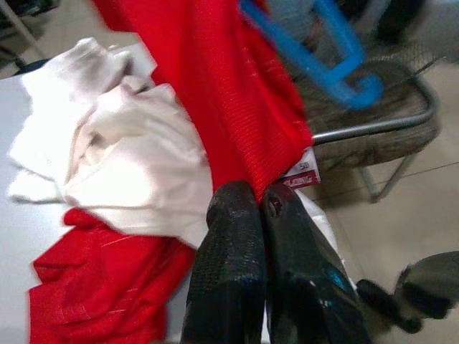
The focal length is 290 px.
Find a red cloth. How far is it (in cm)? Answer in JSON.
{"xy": [110, 281], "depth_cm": 23.9}
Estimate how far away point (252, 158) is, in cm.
9.4
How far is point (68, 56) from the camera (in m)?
0.415
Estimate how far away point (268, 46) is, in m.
0.128
